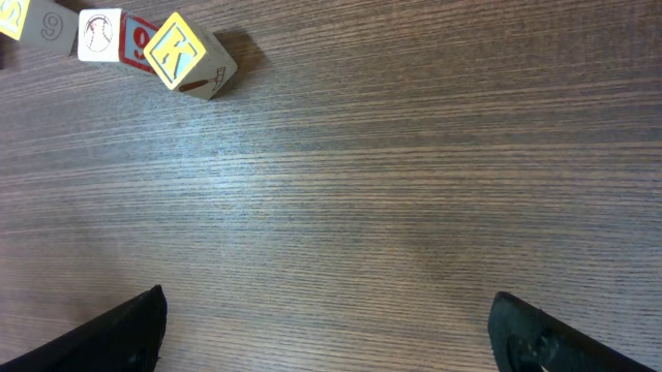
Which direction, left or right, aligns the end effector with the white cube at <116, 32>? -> left
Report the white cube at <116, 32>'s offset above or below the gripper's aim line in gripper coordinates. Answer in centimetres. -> 7.2 centimetres up
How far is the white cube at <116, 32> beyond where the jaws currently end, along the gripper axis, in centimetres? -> 13.0 centimetres
